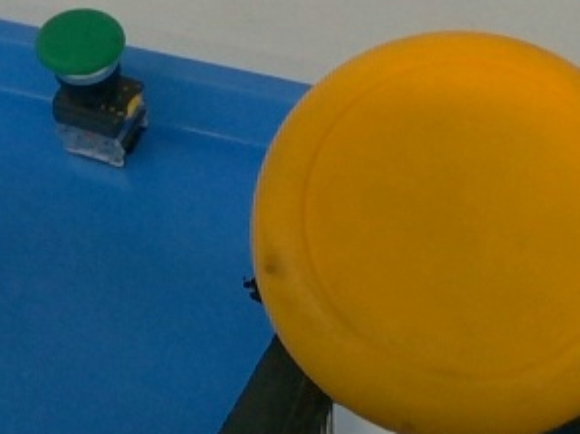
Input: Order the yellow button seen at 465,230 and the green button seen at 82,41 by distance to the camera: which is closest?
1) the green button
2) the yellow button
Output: 2
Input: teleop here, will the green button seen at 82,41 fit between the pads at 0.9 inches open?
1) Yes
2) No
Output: 2
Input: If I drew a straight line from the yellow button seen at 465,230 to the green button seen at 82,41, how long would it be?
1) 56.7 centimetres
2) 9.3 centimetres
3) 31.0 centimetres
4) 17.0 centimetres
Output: 3
